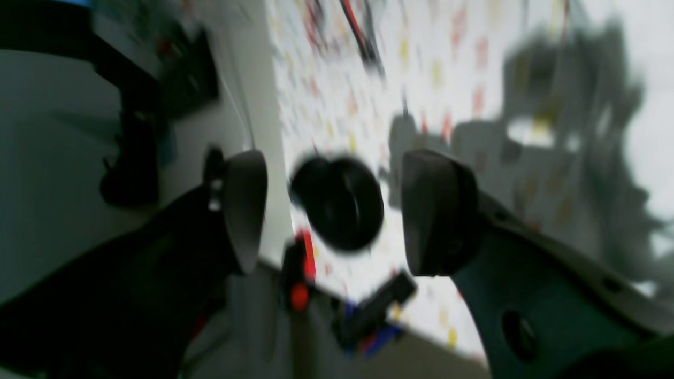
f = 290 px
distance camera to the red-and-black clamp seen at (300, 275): 354 mm
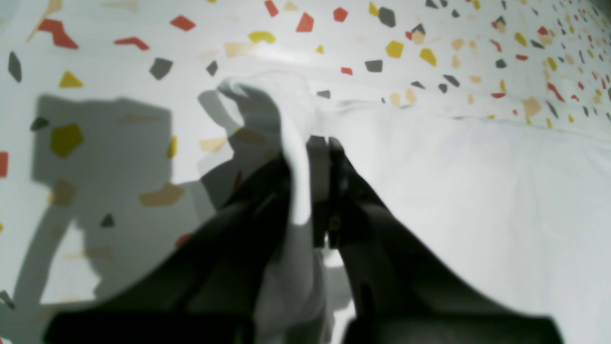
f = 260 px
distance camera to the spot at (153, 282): 53 mm
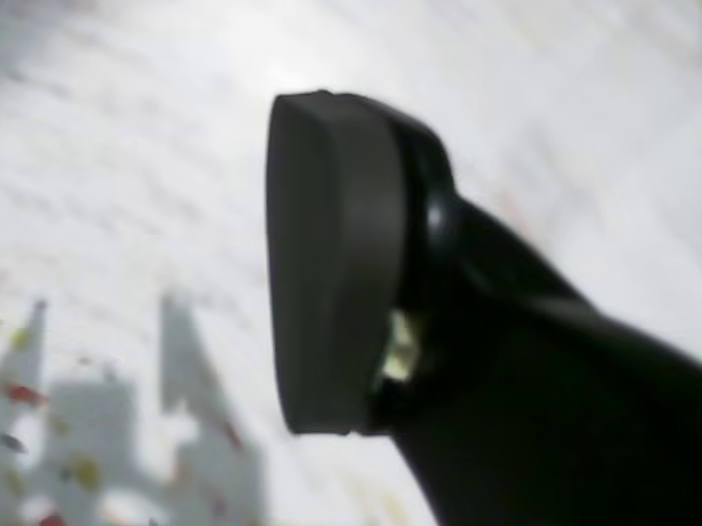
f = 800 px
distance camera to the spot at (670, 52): 328 mm
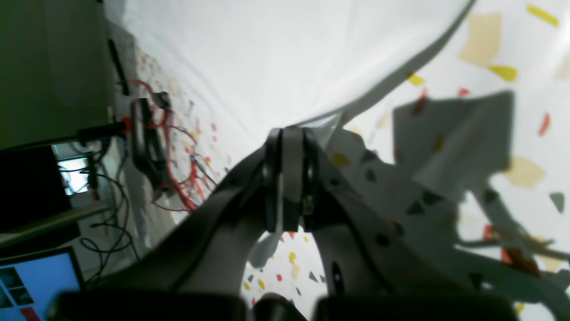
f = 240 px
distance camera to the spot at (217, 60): 227 mm
